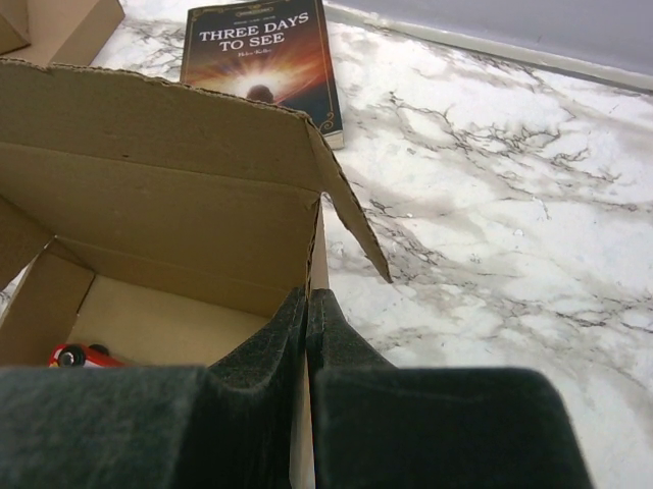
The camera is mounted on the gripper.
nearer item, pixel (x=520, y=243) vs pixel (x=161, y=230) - Pixel (x=161, y=230).
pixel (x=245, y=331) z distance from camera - 26.1 centimeters.
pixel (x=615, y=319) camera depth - 26.0 centimeters.
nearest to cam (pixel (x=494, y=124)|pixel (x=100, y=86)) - Pixel (x=100, y=86).
